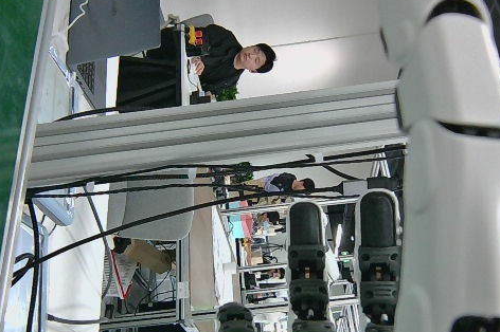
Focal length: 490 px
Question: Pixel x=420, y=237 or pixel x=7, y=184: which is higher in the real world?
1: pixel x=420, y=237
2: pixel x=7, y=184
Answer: 1

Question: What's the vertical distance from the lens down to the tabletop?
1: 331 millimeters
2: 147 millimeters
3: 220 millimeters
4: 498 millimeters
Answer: 2

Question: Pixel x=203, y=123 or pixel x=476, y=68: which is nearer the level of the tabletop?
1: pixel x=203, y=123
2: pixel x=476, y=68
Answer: 1

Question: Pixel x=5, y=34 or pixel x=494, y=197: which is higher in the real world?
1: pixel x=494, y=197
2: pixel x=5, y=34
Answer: 1

